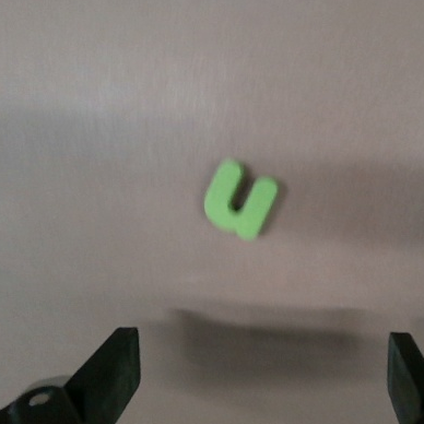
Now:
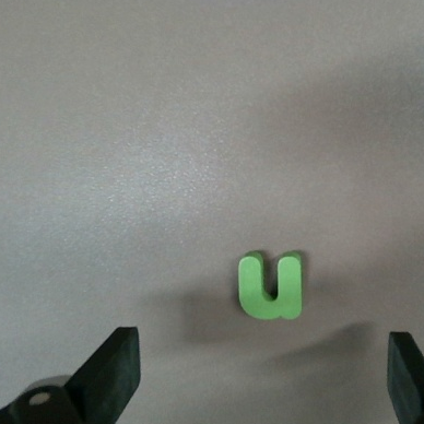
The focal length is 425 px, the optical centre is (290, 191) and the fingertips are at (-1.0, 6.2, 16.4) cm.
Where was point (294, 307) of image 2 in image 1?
[251, 225]
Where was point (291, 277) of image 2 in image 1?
[262, 200]
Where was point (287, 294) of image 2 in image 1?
[251, 212]
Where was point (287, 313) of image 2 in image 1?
[243, 228]
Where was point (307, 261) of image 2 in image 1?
[285, 194]
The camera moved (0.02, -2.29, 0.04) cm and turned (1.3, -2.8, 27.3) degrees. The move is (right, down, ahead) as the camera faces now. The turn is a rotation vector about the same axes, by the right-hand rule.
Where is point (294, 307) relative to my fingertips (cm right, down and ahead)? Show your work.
Match in image 1: (251, 225)
Lens distortion: small
With the camera's turn undone = (251, 225) rotated by (-1.3, 2.8, -27.3) degrees = (293, 244)
Shift in y = 244 − 307 = -63 px
Pixels from centre = 244 − 191 = 53 px
Depth = (focal length × move down − pixels from centre × move ahead) ÷ shift = (425 × (-2.29) − 53 × 0.04) ÷ (-63) = (-973.25 − 2.12) ÷ (-63) = -975.37 ÷ (-63) = 15.5 cm
Right of the camera = (x − centre x) × depth ÷ focal length = (294 − 290) × 15.5 ÷ 425 = 0.1 cm
Down from the camera = (y − centre y) × depth ÷ focal length = (307 − 191) × 15.5 ÷ 425 = 4.2 cm
Offset = (right, down, depth) − fingertips = (0.1, 4.2, 15.5) − (-1.0, 6.2, 16.4) = (1.1, -2.0, -0.9) cm
Is that point where the fingertips would close? no
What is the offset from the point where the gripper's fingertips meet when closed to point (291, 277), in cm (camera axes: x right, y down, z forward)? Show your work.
Match in image 1: (262, 200)
Lens distortion: small
With the camera's turn undone = (262, 200) rotated by (-1.3, 2.8, -27.3) degrees = (292, 216)
Shift in y = 216 − 277 = -61 px
Pixels from centre = 216 − 191 = 25 px
Depth = (focal length × move down − pixels from centre × move ahead) ÷ shift = (425 × (-2.29) − 25 × 0.04) ÷ (-61) = (-973.25 − 1) ÷ (-61) = -974.25 ÷ (-61) = 16.0 cm
Right of the camera = (x − centre x) × depth ÷ focal length = (291 − 290) × 16.0 ÷ 425 = 0.0 cm
Down from the camera = (y − centre y) × depth ÷ focal length = (277 − 191) × 16.0 ÷ 425 = 3.2 cm
Offset = (right, down, depth) − fingertips = (0.0, 3.2, 16.0) − (-1.0, 6.2, 16.4) = (1.0, -3.0, -0.4) cm
Is that point where the fingertips would close? no
